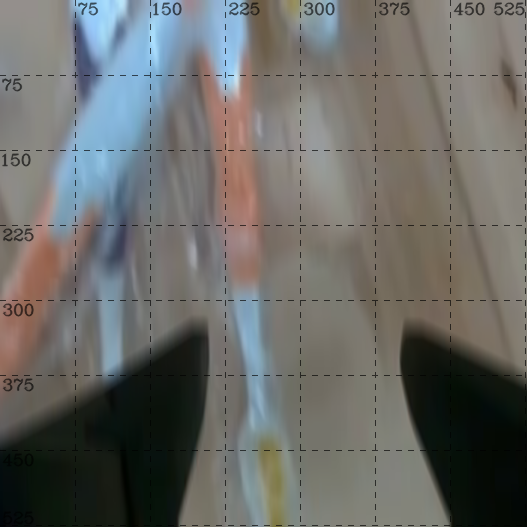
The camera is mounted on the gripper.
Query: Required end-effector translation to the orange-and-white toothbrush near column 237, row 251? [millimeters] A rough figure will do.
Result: 17 millimetres left, 15 millimetres up and 25 millimetres forward.
